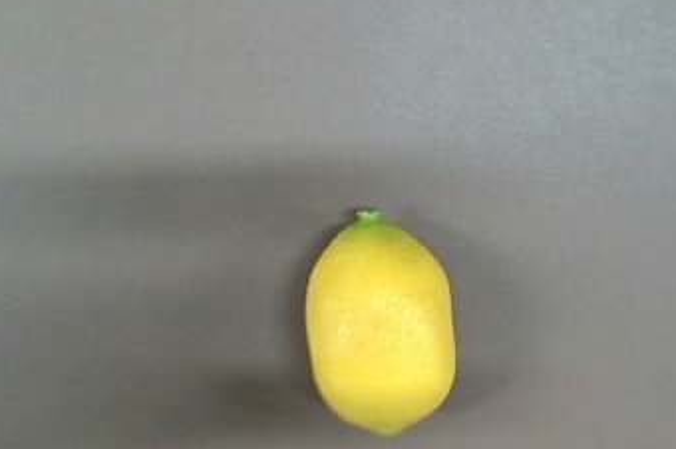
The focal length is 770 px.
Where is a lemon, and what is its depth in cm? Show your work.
Location: (378, 297)
Endpoints: (380, 215), (380, 434)
Size in the image = 434 - 215 = 219 px
Real size ~ 9.0 cm
Depth = focal length * real size / size in the image = 770 * 9.0 / 219 = 31.6 cm
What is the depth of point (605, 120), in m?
0.323
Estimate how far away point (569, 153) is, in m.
0.327
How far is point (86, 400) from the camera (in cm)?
35.3
